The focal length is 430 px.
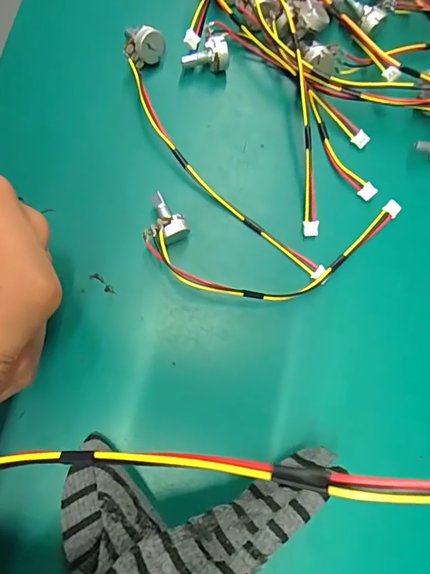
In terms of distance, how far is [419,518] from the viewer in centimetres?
19.2

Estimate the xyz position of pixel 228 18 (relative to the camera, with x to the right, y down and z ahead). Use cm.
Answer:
(0.7, -14.5, 23.4)

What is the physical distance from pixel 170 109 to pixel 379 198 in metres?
0.12

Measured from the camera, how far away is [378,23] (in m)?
0.23

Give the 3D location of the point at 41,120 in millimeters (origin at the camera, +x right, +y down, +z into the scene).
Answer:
(-96, -92, 238)

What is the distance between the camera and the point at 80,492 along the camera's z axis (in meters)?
0.18

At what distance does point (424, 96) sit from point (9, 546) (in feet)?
0.94

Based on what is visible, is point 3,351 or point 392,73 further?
point 392,73

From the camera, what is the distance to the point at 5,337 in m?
0.12

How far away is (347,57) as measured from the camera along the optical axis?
22.9cm

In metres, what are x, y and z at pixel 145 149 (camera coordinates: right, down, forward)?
(-0.038, -0.074, 0.234)

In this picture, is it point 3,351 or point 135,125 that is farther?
point 135,125

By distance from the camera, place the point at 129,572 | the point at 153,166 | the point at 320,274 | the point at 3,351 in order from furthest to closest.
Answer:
the point at 153,166 → the point at 320,274 → the point at 129,572 → the point at 3,351

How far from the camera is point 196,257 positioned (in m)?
0.22

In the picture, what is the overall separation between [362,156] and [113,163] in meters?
0.14

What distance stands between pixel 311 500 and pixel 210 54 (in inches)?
8.51

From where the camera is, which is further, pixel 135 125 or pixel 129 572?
pixel 135 125

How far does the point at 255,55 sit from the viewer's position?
0.24 m

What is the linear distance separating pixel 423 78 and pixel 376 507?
205 mm

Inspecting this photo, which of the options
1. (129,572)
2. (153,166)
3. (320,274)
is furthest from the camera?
(153,166)

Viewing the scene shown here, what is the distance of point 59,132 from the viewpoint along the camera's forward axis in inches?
9.48

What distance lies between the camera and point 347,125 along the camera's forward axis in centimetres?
22.7

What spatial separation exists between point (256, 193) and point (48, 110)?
0.12 m
